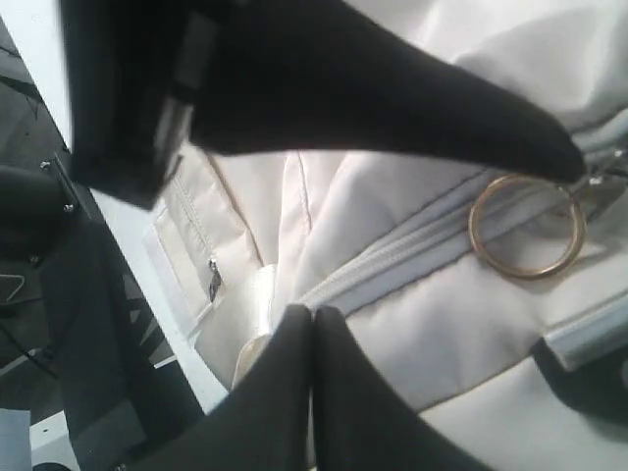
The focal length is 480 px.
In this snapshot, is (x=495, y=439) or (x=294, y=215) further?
(x=294, y=215)

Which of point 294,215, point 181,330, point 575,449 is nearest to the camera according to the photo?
point 575,449

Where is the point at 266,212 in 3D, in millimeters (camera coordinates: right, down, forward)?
(-29, -1, 296)

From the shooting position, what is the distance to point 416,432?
2.72 inches

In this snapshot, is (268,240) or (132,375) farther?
(132,375)

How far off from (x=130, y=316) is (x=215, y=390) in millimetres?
165

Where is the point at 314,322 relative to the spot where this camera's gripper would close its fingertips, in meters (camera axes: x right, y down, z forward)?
(0.001, -0.008, -0.014)

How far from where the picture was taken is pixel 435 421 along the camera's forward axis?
21.3 cm

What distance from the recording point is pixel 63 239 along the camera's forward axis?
51.6 centimetres

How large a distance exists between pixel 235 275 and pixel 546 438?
183mm

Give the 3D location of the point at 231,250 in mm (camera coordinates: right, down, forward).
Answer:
(-52, 23, 307)

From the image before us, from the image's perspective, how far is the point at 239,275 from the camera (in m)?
0.295

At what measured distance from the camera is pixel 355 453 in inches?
2.44

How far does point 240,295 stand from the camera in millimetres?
285

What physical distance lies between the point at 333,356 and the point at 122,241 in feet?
1.396

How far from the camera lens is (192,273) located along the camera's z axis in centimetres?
41.4

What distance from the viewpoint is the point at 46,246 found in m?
0.517

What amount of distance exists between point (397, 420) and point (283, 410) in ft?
0.056

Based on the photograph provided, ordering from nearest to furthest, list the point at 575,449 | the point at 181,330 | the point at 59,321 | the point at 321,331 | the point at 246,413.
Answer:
the point at 246,413 < the point at 321,331 < the point at 575,449 < the point at 181,330 < the point at 59,321

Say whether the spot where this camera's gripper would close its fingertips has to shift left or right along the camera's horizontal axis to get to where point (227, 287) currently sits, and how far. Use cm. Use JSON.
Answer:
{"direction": "left", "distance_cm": 5.3}

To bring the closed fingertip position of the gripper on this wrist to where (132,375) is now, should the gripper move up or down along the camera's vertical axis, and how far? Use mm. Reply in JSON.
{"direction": "down", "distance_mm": 130}

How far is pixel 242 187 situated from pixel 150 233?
7.13 inches

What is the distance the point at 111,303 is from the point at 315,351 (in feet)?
1.489

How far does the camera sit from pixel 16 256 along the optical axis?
0.509 meters

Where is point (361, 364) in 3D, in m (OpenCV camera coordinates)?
(0.009, 0.028, 0.090)

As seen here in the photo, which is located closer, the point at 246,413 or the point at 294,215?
the point at 246,413

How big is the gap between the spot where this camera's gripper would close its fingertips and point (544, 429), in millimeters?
133
